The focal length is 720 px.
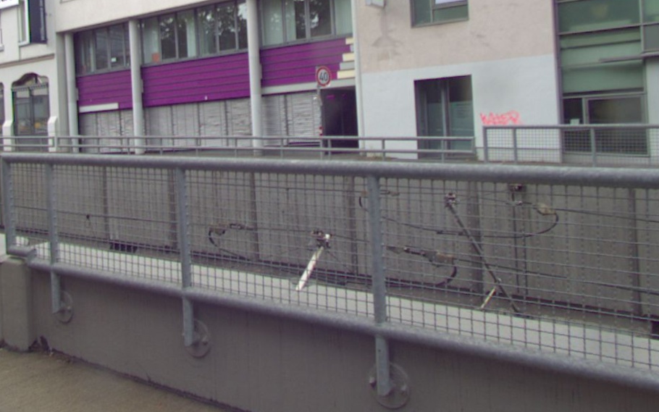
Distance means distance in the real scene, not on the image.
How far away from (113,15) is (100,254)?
1777cm

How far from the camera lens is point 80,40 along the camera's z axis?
33060mm

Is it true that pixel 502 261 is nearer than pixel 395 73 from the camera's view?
Yes

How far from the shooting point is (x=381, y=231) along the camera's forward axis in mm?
11871

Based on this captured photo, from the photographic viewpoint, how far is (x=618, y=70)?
21635mm

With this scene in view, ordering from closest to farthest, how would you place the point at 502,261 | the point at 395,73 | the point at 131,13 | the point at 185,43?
1. the point at 502,261
2. the point at 395,73
3. the point at 131,13
4. the point at 185,43

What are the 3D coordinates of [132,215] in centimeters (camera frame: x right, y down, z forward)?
(-407, 23, 1472)

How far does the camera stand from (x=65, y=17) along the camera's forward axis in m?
31.6

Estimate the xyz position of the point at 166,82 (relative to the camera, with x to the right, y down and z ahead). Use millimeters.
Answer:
(-6883, -5067, 29900)

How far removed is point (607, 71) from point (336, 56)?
8.50m

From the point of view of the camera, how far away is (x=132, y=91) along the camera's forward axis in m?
31.0

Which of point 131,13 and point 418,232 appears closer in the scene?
point 418,232

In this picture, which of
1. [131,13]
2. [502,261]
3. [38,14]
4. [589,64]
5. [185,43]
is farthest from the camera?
[185,43]

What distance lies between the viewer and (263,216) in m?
13.1

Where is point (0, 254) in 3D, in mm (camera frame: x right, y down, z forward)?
(-8009, 1238, 16790)

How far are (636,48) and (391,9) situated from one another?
6988 mm

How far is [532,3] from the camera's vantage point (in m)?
22.0

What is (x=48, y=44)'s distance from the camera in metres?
32.4

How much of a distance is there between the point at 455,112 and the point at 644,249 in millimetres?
14305

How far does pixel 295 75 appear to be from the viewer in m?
26.7

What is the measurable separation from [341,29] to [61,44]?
1458 cm

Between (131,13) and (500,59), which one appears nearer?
(500,59)

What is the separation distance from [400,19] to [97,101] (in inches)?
608
